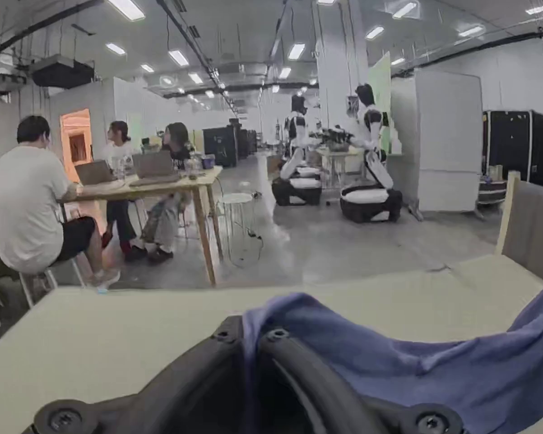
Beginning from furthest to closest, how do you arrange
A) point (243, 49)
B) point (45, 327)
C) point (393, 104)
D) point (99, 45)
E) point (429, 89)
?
point (243, 49) → point (99, 45) → point (393, 104) → point (429, 89) → point (45, 327)

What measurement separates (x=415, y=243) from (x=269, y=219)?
165.7 centimetres

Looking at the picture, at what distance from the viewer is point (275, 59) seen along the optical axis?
7.372 m

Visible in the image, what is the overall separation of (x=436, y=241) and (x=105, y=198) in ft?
9.096

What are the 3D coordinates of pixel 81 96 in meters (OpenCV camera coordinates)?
(-4.931, -3.203, 5.020)

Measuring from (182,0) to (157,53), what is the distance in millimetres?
2164

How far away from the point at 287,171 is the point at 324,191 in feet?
2.768

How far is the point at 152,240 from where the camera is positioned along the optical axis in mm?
2145

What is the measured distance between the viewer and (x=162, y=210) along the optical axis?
2231mm

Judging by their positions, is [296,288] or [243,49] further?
[243,49]

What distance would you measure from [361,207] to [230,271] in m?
1.587

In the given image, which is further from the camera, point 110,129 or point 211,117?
point 211,117

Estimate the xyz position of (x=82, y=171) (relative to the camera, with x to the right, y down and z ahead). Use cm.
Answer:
(-148.8, -35.7, 164.4)

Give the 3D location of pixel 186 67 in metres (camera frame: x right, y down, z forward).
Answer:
(-2.619, -4.773, 6.974)

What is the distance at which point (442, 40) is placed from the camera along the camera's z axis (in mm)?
5892

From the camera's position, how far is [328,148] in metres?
3.654

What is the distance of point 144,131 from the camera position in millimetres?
6726

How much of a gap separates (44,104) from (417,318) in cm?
841.6

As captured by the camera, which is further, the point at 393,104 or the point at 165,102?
the point at 165,102

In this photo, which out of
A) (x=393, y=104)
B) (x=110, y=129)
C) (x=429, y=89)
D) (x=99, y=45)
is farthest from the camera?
(x=99, y=45)

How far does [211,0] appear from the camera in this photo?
5006 millimetres

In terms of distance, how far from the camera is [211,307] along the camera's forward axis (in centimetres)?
75.0

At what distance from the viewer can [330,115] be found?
531.6 cm
